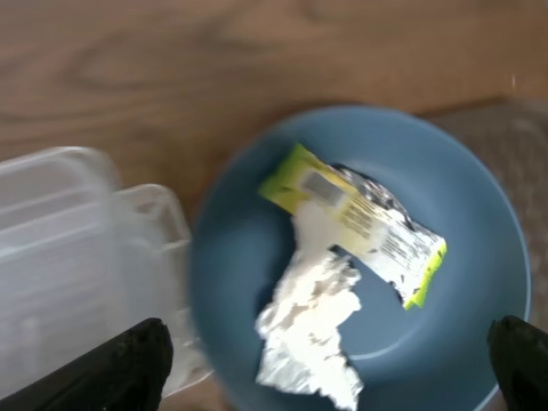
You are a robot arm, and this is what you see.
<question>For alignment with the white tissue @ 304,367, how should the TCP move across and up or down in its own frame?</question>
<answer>left 1.4 centimetres, then down 11.0 centimetres</answer>
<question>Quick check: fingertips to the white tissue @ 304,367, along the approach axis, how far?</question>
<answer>8.4 centimetres</answer>
